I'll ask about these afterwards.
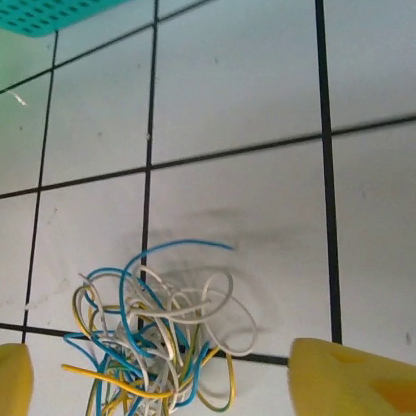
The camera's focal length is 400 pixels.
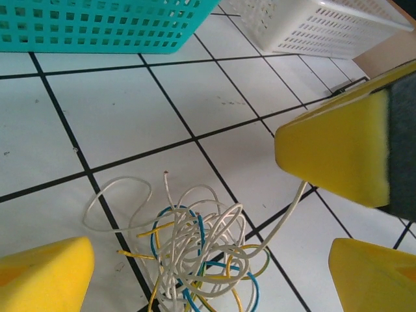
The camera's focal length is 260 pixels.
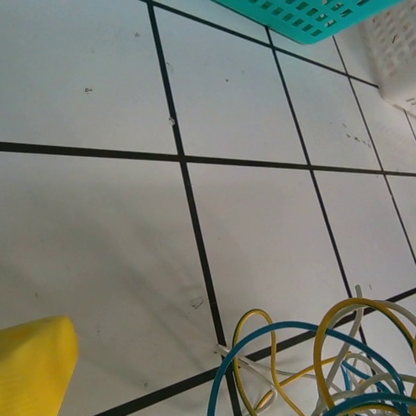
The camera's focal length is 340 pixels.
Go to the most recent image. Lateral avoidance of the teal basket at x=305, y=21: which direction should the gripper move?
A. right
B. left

B.

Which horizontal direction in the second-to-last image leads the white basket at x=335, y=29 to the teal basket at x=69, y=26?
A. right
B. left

B.

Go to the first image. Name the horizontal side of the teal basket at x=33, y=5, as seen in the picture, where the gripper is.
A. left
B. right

B.

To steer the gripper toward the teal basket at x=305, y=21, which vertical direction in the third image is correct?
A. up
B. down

A.

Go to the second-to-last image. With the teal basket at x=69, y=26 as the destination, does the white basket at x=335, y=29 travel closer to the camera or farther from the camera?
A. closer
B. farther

A.

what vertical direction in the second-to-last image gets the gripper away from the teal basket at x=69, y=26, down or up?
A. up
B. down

B.

